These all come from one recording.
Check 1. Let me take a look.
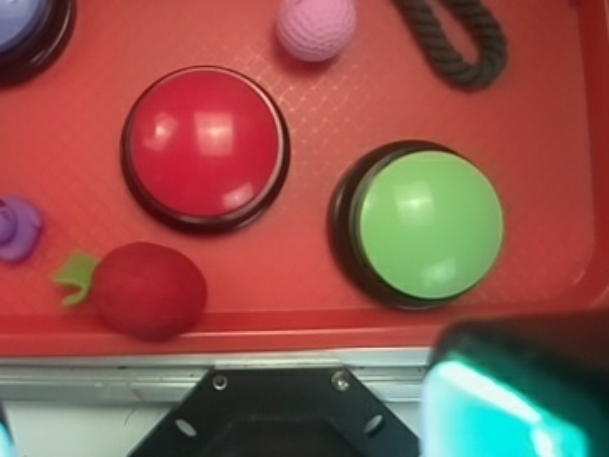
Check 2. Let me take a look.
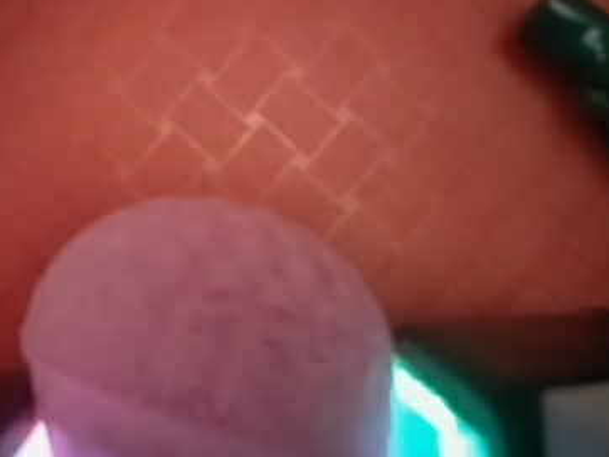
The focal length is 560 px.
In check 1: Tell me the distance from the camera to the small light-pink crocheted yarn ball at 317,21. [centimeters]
26.2 cm
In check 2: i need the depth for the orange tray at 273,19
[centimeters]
7.2 cm
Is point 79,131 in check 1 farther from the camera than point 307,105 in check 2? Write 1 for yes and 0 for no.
1
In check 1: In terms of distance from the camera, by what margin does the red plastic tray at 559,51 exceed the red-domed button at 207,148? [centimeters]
6.4 cm
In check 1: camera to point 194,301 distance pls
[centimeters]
26.1 cm
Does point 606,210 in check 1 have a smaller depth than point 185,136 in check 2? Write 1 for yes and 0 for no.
0
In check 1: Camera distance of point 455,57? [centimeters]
30.0 cm
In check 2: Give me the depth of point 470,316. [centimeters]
7.7 cm
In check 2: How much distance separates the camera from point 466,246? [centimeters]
7.7 cm
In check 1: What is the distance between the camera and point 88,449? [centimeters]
27.8 cm
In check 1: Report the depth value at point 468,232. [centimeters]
27.5 cm
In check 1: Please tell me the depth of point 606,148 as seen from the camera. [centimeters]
31.7 cm
